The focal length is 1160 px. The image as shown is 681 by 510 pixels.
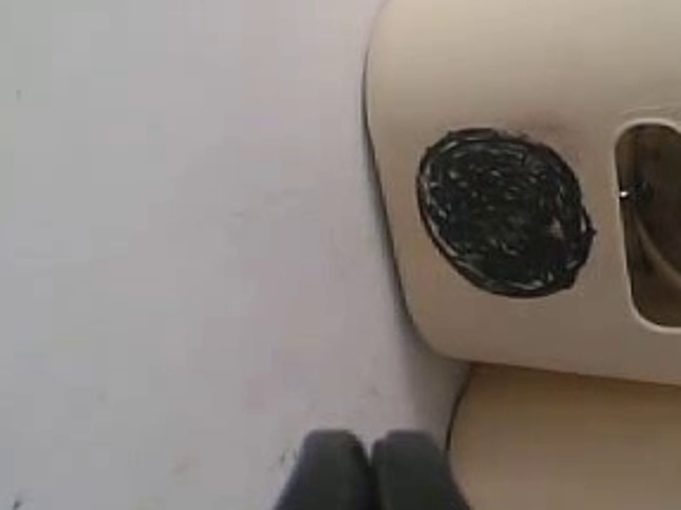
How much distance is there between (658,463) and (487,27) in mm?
180

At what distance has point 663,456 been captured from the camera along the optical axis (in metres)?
0.45

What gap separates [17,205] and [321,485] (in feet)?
0.57

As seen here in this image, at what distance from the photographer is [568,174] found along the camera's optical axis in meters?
0.39

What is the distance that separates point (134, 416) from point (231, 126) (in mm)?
91

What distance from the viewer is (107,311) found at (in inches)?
11.33

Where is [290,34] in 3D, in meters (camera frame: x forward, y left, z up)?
(0.373, 0.016, 0.071)

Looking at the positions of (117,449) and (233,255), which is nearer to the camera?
(117,449)

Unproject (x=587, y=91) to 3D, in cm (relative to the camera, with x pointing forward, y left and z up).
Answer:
(37.2, -7.9, 5.3)

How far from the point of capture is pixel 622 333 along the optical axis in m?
0.41

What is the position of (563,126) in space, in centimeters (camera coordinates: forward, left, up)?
(38.0, -7.3, 4.2)

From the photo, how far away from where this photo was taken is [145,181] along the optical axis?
0.989 feet

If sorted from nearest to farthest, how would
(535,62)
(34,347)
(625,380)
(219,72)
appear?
(34,347) < (219,72) < (535,62) < (625,380)

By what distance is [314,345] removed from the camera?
0.39 metres

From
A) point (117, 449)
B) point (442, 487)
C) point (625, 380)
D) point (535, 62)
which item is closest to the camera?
point (442, 487)

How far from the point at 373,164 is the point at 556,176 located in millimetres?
73

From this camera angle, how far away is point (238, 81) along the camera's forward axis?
0.34 meters

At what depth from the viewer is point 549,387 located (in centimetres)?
49.0

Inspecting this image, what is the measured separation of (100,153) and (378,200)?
0.545ft

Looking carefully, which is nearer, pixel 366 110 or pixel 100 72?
pixel 100 72

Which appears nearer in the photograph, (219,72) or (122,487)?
(122,487)

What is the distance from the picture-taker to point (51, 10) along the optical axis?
0.27 metres
